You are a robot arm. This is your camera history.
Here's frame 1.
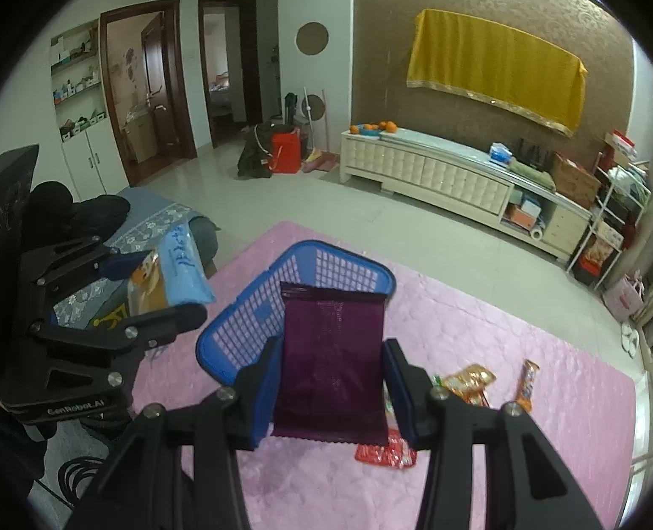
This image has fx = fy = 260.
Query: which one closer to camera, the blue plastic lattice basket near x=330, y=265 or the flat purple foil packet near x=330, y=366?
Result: the flat purple foil packet
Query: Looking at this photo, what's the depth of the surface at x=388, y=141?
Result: 1.403m
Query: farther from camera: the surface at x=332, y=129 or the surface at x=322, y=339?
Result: the surface at x=332, y=129
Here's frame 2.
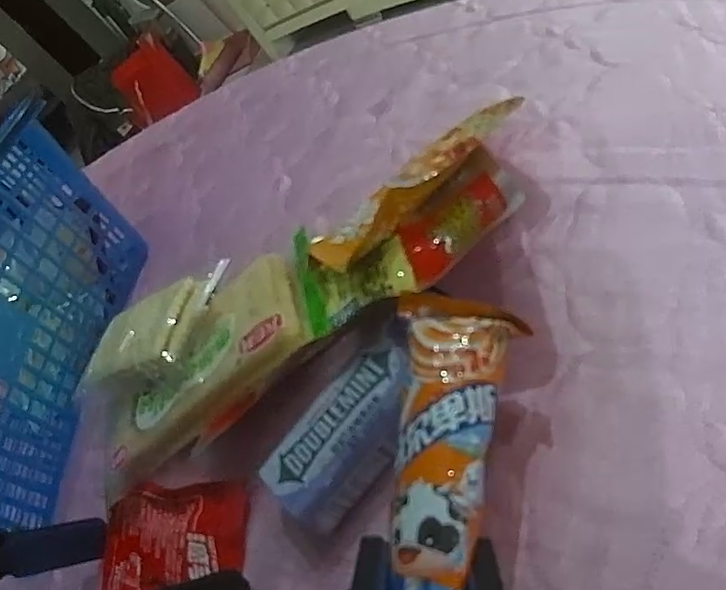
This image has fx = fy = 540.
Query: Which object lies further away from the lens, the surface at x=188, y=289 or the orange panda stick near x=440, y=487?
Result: the surface at x=188, y=289
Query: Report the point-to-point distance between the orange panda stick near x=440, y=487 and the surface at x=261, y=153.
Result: 0.264m
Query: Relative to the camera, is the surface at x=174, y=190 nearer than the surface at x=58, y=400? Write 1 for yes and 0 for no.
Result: 0
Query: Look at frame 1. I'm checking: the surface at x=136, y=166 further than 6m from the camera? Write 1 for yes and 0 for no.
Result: 0
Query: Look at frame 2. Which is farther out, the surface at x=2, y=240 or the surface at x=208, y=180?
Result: the surface at x=208, y=180
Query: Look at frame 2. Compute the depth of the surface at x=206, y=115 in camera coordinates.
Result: 0.419m
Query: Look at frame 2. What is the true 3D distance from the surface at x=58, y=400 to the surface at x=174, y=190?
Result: 0.171m
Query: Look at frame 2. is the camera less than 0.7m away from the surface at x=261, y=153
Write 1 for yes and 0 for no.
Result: 1
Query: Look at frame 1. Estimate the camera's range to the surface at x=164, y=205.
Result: 0.797m
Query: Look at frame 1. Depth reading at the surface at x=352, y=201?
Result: 1.569m
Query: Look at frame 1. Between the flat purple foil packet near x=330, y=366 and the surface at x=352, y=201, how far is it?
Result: 1.529m
